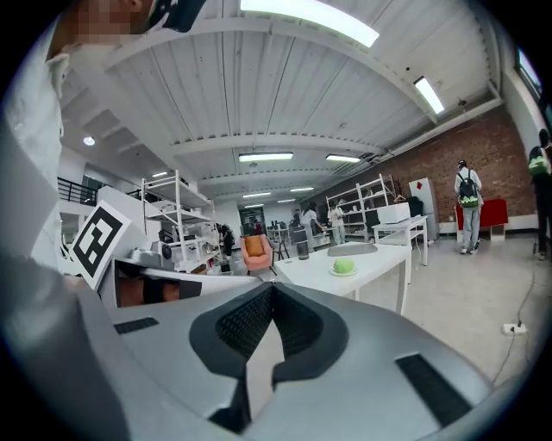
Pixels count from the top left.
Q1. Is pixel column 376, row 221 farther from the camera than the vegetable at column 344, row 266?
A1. yes

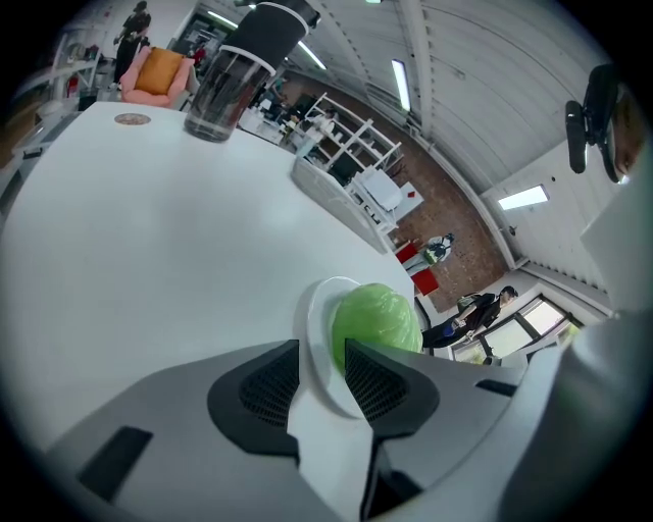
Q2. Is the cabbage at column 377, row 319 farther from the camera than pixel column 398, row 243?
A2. no

